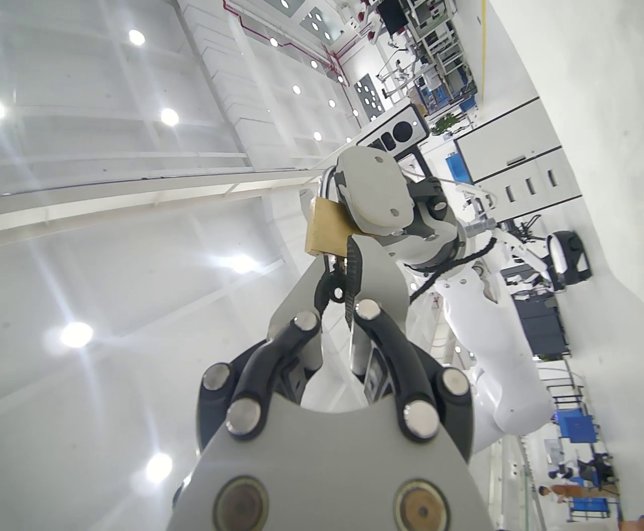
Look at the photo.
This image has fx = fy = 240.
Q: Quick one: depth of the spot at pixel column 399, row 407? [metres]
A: 0.07m
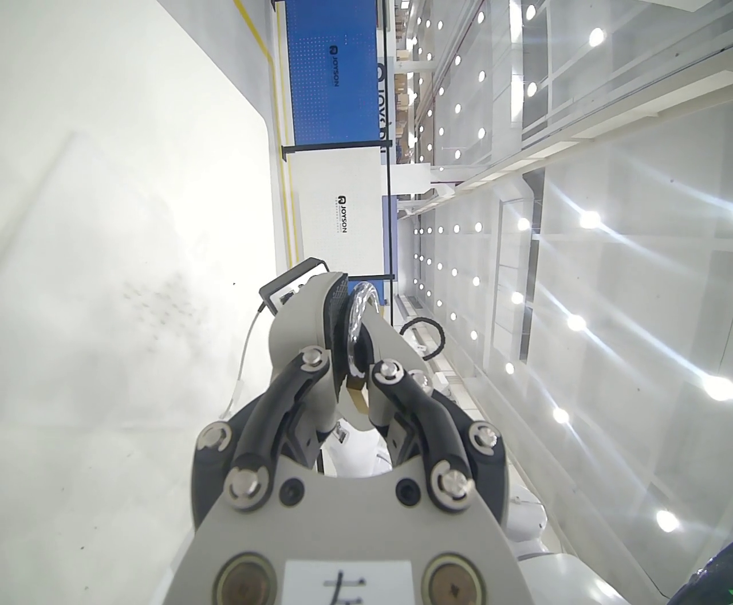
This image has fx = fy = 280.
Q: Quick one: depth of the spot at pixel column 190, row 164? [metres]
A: 0.32m
